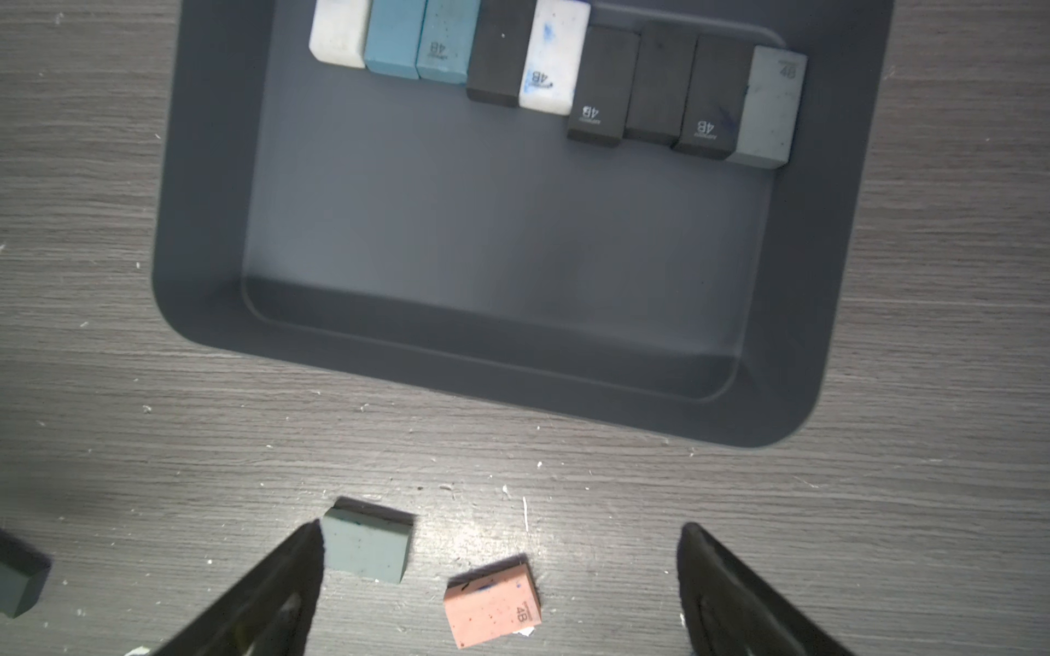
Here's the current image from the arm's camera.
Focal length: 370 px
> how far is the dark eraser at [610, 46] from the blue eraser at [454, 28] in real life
~2.8 inches
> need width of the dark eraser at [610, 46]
~1.0 inches
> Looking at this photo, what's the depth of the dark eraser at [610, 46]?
~6.6 inches
